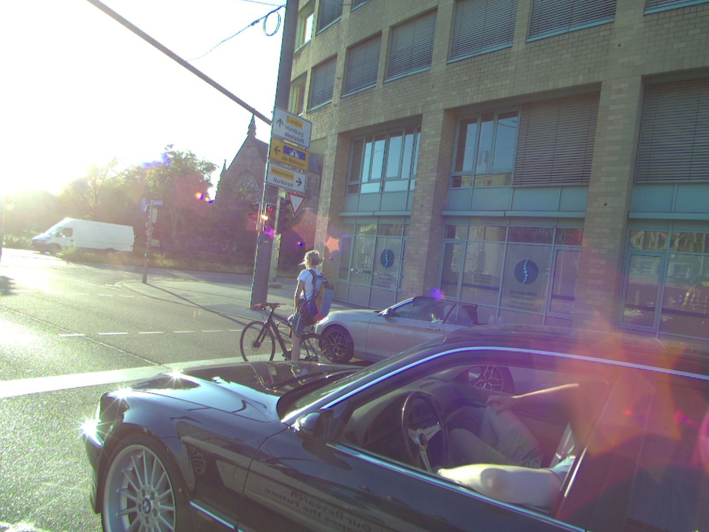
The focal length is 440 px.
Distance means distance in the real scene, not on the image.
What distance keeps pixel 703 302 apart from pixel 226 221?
169 feet

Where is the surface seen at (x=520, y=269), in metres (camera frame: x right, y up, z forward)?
(4.93, -0.09, 12.91)

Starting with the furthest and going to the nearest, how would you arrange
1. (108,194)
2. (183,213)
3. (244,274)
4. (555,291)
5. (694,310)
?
(108,194), (183,213), (244,274), (555,291), (694,310)

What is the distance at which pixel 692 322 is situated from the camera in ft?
33.7

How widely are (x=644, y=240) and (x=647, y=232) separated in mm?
1842

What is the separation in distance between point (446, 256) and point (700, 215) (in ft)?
22.4

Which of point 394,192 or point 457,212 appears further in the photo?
point 394,192

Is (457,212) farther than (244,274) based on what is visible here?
No

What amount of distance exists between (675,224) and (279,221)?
57.0 ft

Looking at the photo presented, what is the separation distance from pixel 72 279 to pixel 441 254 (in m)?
14.0

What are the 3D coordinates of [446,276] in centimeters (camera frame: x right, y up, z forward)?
(312, -35, 1467)

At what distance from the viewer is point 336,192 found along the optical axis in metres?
18.6

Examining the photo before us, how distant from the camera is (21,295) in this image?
10792mm

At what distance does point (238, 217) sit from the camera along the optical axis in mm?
56191

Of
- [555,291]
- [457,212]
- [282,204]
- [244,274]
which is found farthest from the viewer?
[244,274]

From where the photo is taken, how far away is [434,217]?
1439 centimetres

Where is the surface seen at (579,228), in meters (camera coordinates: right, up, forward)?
(6.18, 0.98, 11.90)

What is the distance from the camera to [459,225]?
14.4 meters

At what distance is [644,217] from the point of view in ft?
35.2

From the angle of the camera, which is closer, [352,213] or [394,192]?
[352,213]

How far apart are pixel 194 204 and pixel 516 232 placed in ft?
147

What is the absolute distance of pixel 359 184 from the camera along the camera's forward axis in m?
18.3

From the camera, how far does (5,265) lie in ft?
59.3
